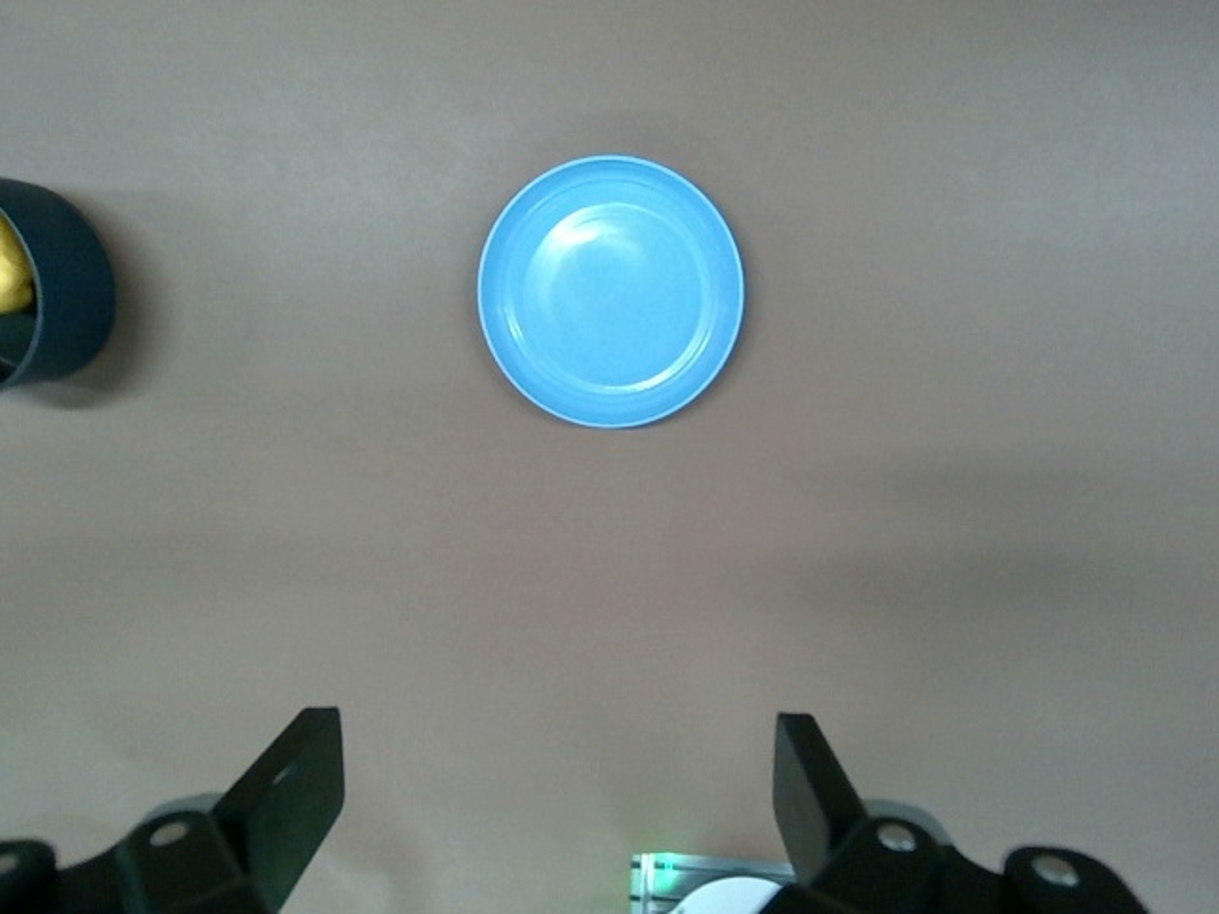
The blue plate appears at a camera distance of 55.7 cm.
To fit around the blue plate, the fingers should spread 19.7 cm.
